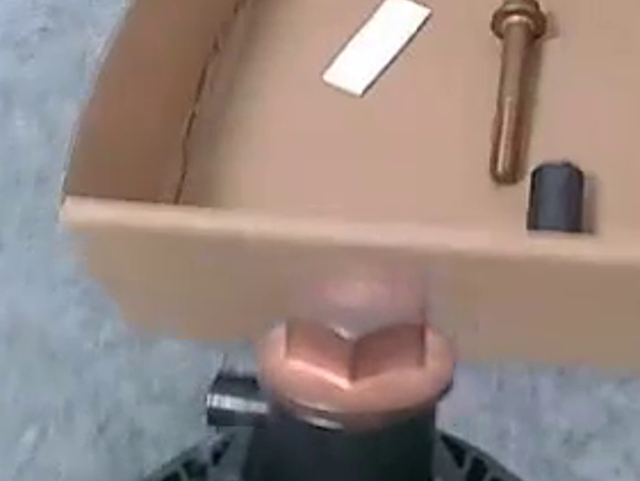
Estimate the real-world distance between the copper bolt at (356,372) and the spot at (511,377). Report lengths in cm. ~22.3 centimetres
Estimate the real-world distance between the cardboard box at (540,299) and the spot at (35,124). Report lengths in cm. ~22.0 centimetres
Estimate the real-world distance between the spot at (575,208) and the spot at (511,14). Report lengths in cm. ~8.6 centimetres
Estimate the real-world distance between the spot at (140,178) and the spot at (440,167). Report lengths in cm. ~10.3 centimetres
Estimate how far from the lens the spot at (440,167) is. Report lengths in cm. About 36.0 centimetres.
the depth at the cardboard box at (540,299) in cm? The depth is 27.7 centimetres.
